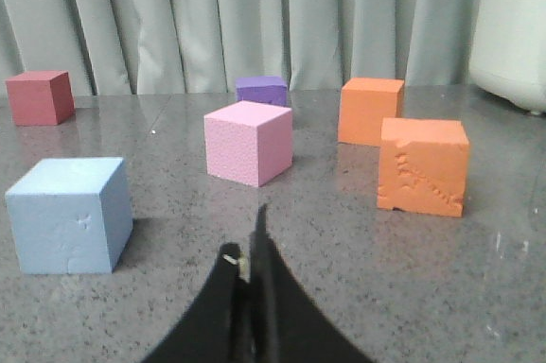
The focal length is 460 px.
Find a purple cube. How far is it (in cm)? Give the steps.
Pixel: (260, 89)
Edges: (237, 91), (286, 91)
Size in pixels = 286 - 237 = 49 px
Physical size ~ 5.8 cm
Depth = focal length * physical size / size in pixels = 460 * 5.8 / 49 = 54.4 cm
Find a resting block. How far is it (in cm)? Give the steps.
Pixel: (69, 208)
Edges: (10, 217), (132, 214)
Size in pixels = sqrt((132 - 10)**2 + (217 - 214)**2) = 122 px
Physical size ~ 8.3 cm
Depth = focal length * physical size / size in pixels = 460 * 8.3 / 122 = 31.3 cm
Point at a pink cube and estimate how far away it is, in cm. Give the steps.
Pixel: (40, 95)
Edges: (36, 71), (45, 125)
Size in pixels = sqrt((45 - 36)**2 + (125 - 71)**2) = 55 px
Physical size ~ 7.5 cm
Depth = focal length * physical size / size in pixels = 460 * 7.5 / 55 = 62.7 cm
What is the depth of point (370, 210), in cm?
37.8
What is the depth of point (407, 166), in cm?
36.0
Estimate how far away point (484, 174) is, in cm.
43.6
